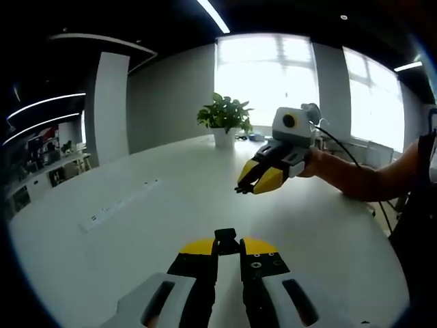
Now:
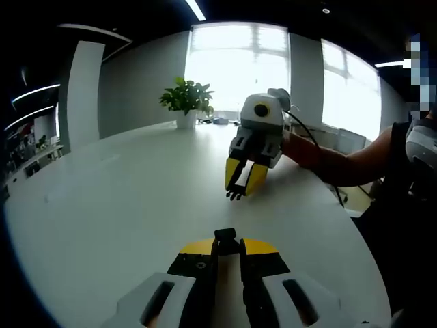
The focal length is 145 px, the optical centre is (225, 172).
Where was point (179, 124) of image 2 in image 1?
[218, 141]
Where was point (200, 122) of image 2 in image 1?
[236, 139]
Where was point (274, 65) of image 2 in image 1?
[301, 77]
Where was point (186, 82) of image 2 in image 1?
[223, 98]
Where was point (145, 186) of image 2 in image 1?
[219, 226]
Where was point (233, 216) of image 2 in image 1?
[316, 256]
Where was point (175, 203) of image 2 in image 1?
hidden
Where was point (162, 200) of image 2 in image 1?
hidden
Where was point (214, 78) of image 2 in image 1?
[244, 92]
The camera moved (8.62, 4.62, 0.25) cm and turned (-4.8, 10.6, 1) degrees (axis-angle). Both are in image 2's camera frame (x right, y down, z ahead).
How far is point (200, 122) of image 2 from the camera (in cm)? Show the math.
In image 1: (236, 139)
Lens distortion: small
Corrected for the turn = (236, 139) rotated by (4.8, -10.6, -1) degrees = (208, 126)
Parallax in x = 208 - 200 = 8 px, too small to triangulate
Depth by eye ≈ 127.7 cm
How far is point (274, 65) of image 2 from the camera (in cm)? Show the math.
In image 1: (301, 77)
Lens distortion: too large to triangulate
Depth by eye ≈ 177.0 cm
